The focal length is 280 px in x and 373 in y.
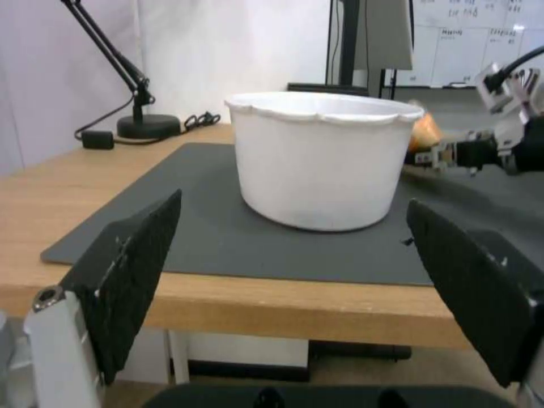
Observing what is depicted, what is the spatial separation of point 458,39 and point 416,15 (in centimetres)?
44.4

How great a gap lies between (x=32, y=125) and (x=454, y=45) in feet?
10.516

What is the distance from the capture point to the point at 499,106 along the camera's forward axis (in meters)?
0.341

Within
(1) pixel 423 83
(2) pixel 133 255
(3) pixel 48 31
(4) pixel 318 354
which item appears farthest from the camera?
(1) pixel 423 83

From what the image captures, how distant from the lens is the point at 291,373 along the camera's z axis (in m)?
1.140

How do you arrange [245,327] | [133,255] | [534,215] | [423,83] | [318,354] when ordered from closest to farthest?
[133,255], [245,327], [534,215], [318,354], [423,83]

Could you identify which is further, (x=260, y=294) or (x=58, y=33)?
(x=58, y=33)

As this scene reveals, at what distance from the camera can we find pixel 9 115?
32.49 inches

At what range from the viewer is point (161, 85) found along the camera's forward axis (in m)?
0.843

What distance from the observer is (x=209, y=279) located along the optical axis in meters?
0.235

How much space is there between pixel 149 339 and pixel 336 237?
1022mm

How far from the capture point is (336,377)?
3.921 feet

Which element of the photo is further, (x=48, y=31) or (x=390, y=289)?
(x=48, y=31)

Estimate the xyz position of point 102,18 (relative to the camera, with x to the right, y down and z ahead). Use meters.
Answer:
(-0.482, -0.397, 0.769)

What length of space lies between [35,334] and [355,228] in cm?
28.0

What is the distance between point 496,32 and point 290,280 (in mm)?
3409

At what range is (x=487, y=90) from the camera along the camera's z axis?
349 millimetres

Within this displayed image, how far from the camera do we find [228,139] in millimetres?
669

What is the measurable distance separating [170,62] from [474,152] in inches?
30.90

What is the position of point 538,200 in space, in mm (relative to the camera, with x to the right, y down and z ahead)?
(358, -4, 366)

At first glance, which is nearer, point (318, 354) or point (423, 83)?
point (318, 354)

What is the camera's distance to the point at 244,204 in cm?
35.0

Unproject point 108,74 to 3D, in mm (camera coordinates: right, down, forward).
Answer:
(-489, -293, 811)
